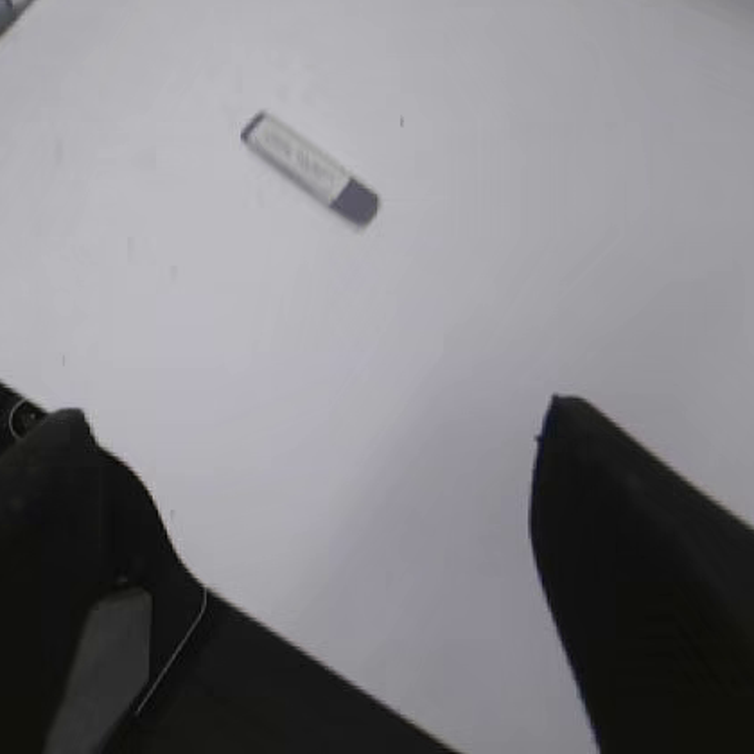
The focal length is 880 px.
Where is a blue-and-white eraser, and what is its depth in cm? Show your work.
Position in the image: (270, 139)
Opposite edges: (251, 123), (374, 216)
Span in the image = √((374 - 251)² + (216 - 123)²) = 154 px
Physical span ≈ 6.3 cm
Depth = focal length × physical span / span in the image = 880 × 6.3 / 154 = 36.0 cm
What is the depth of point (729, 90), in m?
0.379
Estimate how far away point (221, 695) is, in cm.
97.2
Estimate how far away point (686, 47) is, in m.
0.379
